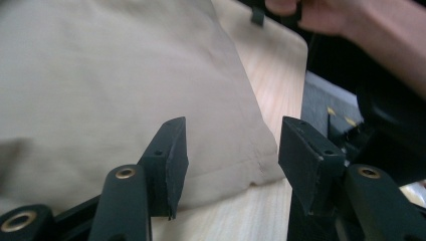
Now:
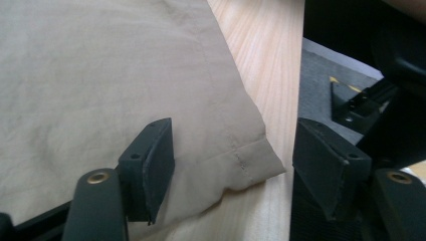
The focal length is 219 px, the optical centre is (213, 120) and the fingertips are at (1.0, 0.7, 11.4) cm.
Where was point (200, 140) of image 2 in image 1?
[235, 151]
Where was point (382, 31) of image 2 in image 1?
[364, 84]
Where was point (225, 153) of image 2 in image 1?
[251, 160]
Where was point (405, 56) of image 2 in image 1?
[379, 105]
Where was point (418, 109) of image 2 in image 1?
[390, 145]
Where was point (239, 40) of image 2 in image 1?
[258, 83]
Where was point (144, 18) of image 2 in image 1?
[194, 63]
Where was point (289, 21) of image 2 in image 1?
[294, 72]
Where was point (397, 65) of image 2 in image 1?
[373, 111]
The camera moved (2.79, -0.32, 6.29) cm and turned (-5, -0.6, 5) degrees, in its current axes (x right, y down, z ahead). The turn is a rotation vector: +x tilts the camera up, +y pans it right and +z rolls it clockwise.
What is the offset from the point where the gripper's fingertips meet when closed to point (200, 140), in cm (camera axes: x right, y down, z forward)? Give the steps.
Match in image 1: (235, 151)
Lens distortion: small
With the camera's turn undone = (235, 151) rotated by (5, 0.6, -5) degrees = (239, 130)
Shift in x = 239 - 200 = 39 px
Pixels from centre = 239 - 213 = 26 px
Depth = (focal length * move right - pixels from centre * move ahead) / shift = (219 * 2.79 - 26 * 6.29) / 39 = (611.01 - 163.54) / 39 = 447.47 / 39 = 11.5 cm
Right of the camera = (x - centre x) * depth / focal length = (200 - 213) * 11.5 / 219 = -0.7 cm
Down from the camera = (y - centre y) * depth / focal length = (140 - 120) * 11.5 / 219 = 1.1 cm
From the fingertips = (right, down, depth) - fingertips = (-0.7, 1.1, 11.5) - (1.0, 0.7, 11.4) = (-1.7, 0.4, 0.1) cm
Would the fingertips close on that exact spot? yes
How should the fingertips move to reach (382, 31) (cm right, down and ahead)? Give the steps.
Match in image 1: (364, 84)
Lens distortion: small
With the camera's turn undone = (364, 84) rotated by (5, 0.6, -5) degrees = (366, 50)
Shift in y = 50 - 31 = 19 px
Pixels from centre = 50 - 120 = -70 px
Depth = (focal length * move down - pixels from centre * move ahead) / shift = (219 * (-0.32) - (-70) * 6.29) / 19 = (-70.08 - (-440.3)) / 19 = 370.22 / 19 = 19.5 cm
Right of the camera: about 15.3 cm
Down from the camera: about -8.0 cm
From the fingertips = (right, down, depth) - fingertips = (15.3, -8.0, 19.5) - (1.0, 0.7, 11.4) = (14.3, -8.7, 8.1) cm
Would the fingertips close on that exact spot? no
